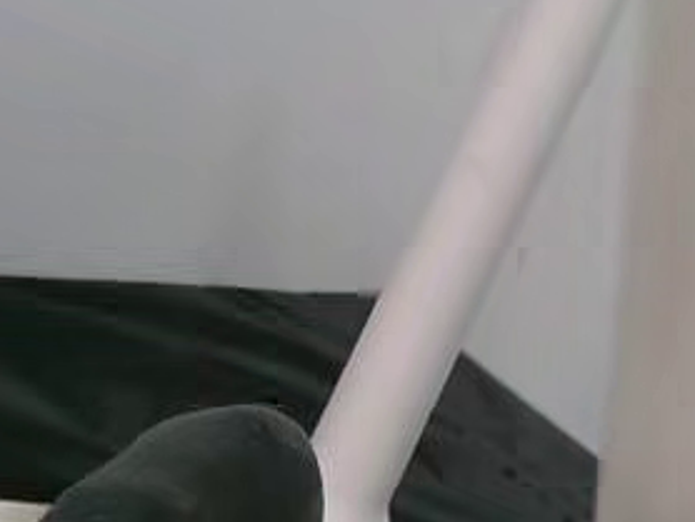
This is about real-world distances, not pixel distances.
Find the distance between the spot at pixel <656, 313> and the spot at pixel <691, 490>.
=> 1.7 cm.
in the picture how much farther away the spot at pixel <508, 213> is than the spot at pixel <616, 485>
=> 23.5 cm.
How much distance separates the camera from the spot at pixel <656, 313>?
=> 9.2 cm.
Looking at this photo, what's the depth of the spot at pixel <691, 490>?
=> 8.8 cm.
Based on this photo, what's the distance between the spot at pixel <508, 213> and the spot at pixel <238, 480>?
=> 25.5 cm.
